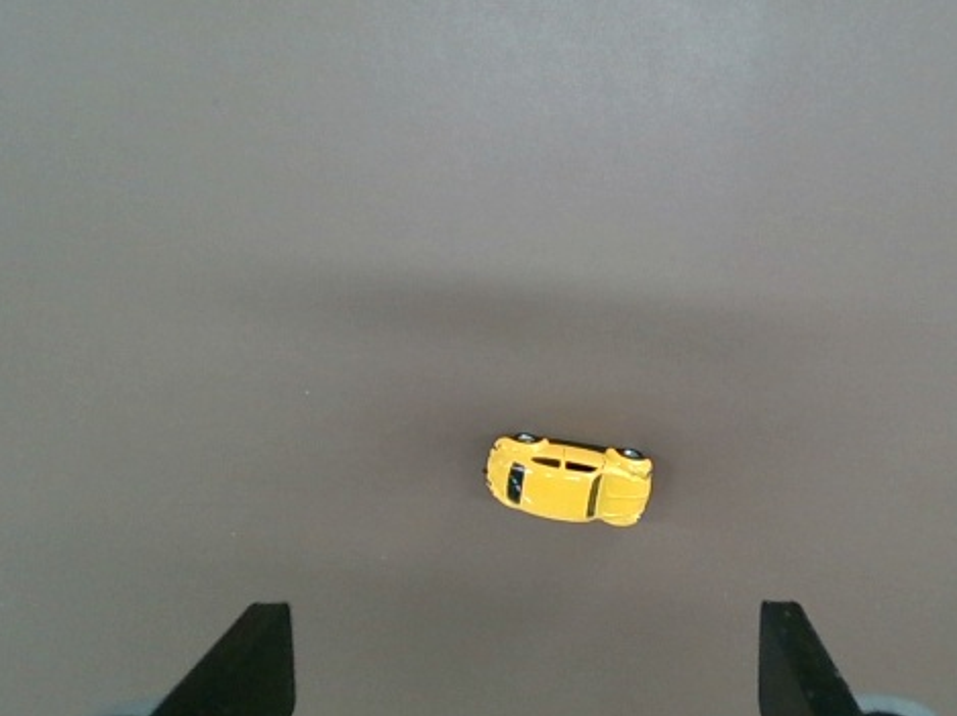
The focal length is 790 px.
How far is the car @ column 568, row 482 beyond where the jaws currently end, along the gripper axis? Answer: roughly 31.9 centimeters
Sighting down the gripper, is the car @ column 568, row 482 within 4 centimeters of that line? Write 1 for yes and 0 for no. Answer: 0
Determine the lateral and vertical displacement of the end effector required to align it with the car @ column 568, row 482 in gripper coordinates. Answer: right: 0.4 centimeters, down: 6.7 centimeters
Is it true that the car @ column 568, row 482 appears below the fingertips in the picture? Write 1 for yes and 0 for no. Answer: 0
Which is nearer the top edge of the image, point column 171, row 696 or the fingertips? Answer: the fingertips
